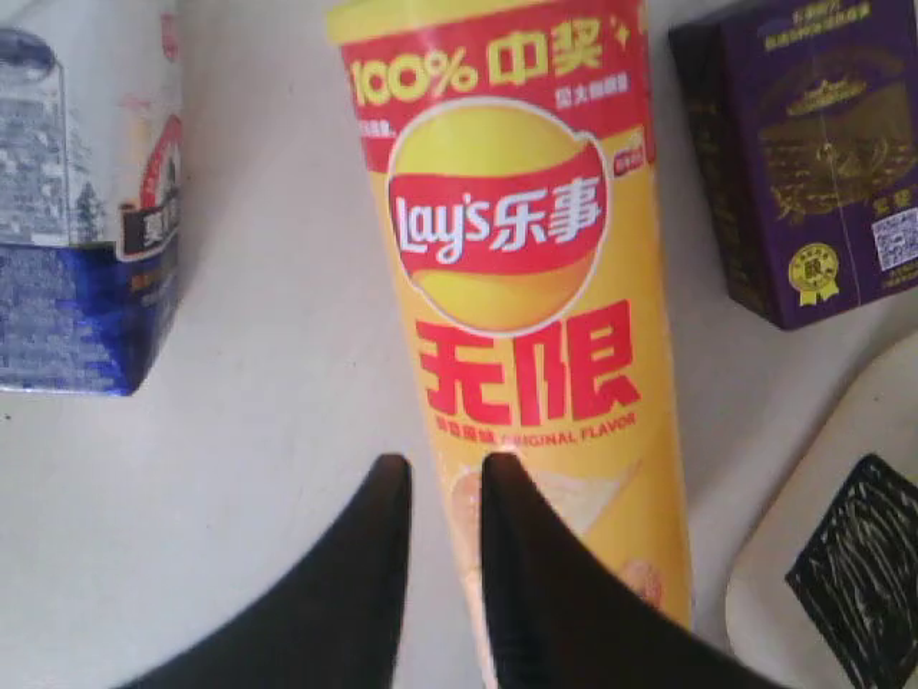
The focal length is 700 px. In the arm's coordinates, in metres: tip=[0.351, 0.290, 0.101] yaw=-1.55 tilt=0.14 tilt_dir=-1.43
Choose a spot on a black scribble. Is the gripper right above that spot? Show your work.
Black scribble: pixel (852, 577)
Going straight down, the gripper lands at: (423, 379)
Offset right in the image ≈ 0.123 m
Offset up in the image ≈ -0.066 m
Image right, in the arm's axes = (cos(yaw), sin(yaw)) = (cos(-1.55), sin(-1.55)) = (0.021, -1.000)
Image up, in the arm's axes = (-sin(yaw), cos(yaw)) = (1.000, 0.021)
Move = offset right × image right + offset up × image up = 0.123 × (0.021, -1.000) + (-0.066) × (1.000, 0.021) = (-0.063, -0.124) m
Target = tip + move = (0.351, 0.290) + (-0.063, -0.124) = (0.288, 0.166) m
Length of the move = √((-0.063)² + (-0.124)²) = 0.139 m
Lined up (within 0.02 m)? 0.139 ≥ 0.02, so no
